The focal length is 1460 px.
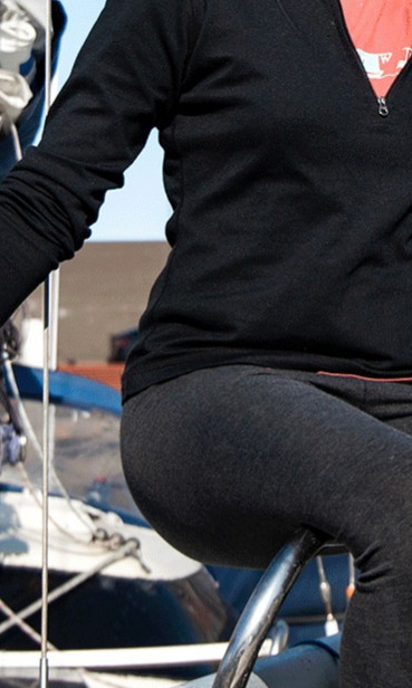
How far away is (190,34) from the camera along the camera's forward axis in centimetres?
159

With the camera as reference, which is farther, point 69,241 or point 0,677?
point 0,677

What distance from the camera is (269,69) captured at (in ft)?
5.14

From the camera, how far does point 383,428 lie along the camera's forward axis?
1349 millimetres

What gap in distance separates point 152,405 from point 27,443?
365 cm

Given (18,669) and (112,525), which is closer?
(18,669)

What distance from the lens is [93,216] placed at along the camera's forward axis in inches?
62.2

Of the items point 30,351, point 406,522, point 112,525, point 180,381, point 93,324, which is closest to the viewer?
point 406,522

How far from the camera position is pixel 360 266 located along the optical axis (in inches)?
60.7

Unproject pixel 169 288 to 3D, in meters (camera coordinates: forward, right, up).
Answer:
(1.58, -0.04, 0.06)

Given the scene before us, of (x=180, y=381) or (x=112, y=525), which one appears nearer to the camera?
(x=180, y=381)

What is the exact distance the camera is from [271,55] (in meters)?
1.58

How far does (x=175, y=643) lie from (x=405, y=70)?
329cm

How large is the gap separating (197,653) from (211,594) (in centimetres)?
56

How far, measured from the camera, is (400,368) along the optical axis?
61.9 inches

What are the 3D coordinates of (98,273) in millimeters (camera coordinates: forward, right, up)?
(39052, -2872, 1900)

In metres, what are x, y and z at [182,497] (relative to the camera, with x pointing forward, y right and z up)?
(1.46, -0.02, -0.15)

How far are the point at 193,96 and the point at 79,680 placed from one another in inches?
113

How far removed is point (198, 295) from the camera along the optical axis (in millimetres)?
1540

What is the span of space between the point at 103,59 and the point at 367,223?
0.33m

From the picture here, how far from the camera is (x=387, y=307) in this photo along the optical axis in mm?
1558

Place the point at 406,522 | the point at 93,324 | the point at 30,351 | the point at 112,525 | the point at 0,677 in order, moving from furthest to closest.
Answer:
the point at 93,324, the point at 30,351, the point at 112,525, the point at 0,677, the point at 406,522

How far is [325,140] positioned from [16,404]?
11.3 ft
